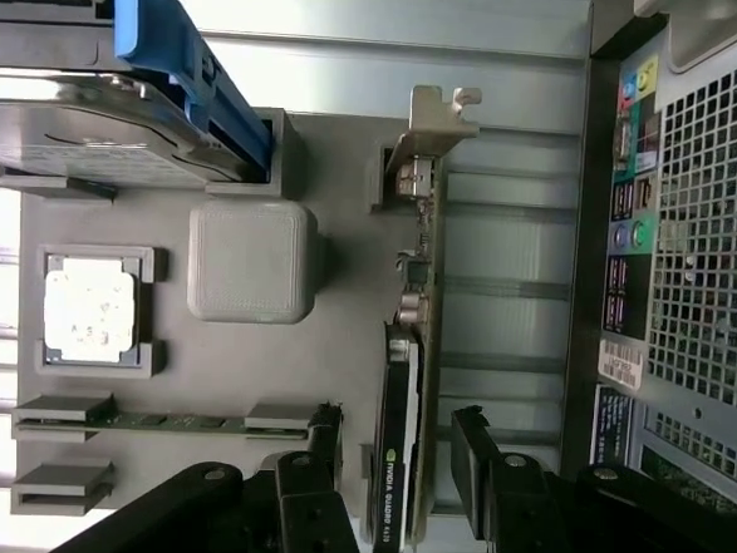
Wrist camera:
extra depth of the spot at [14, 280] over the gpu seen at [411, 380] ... 8.2 centimetres
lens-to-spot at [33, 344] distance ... 25.2 centimetres
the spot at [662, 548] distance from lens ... 8.4 centimetres
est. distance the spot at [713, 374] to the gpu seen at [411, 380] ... 10.3 centimetres
